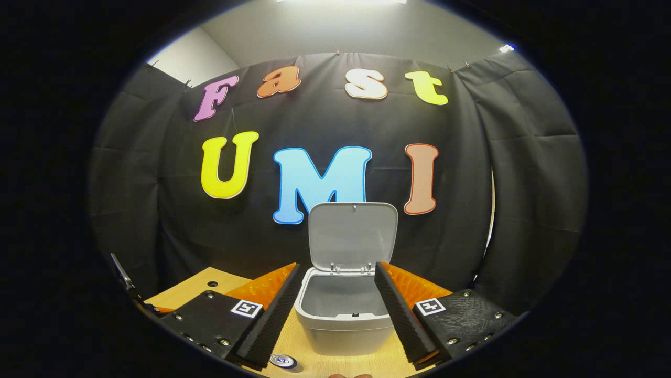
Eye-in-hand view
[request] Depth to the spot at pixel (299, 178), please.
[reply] About 545 mm
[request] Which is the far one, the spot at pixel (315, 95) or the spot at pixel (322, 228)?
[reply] The spot at pixel (315, 95)
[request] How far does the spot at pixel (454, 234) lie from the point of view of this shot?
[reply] About 555 mm
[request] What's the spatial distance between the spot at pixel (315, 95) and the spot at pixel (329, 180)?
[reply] About 407 mm
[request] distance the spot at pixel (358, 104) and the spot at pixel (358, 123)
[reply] About 100 mm
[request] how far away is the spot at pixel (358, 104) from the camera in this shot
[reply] About 559 mm
